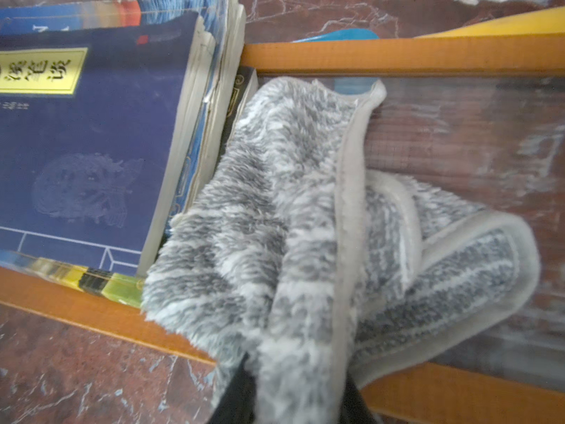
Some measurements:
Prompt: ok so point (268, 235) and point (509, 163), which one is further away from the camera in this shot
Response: point (509, 163)

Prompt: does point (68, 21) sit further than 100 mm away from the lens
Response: Yes.

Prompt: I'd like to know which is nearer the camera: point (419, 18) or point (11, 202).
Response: point (11, 202)

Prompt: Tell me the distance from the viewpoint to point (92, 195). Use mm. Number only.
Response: 120

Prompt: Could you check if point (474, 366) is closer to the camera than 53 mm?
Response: No.

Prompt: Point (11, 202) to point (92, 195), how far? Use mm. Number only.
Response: 50

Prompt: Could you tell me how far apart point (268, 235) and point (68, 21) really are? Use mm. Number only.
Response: 202

